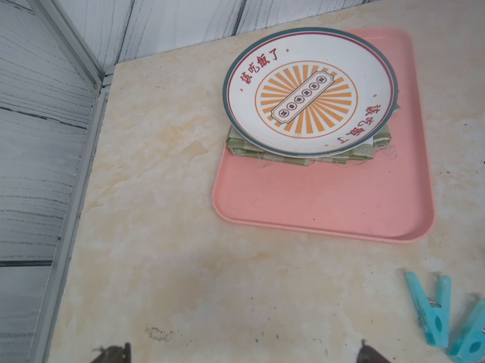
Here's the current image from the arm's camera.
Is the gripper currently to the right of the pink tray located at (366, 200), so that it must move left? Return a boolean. False
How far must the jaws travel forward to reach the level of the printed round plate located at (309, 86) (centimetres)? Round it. About 27 centimetres, forward only.
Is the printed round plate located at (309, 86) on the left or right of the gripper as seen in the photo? For the printed round plate located at (309, 86), it's right.
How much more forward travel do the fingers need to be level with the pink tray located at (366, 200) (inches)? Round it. Looks like 6 inches.
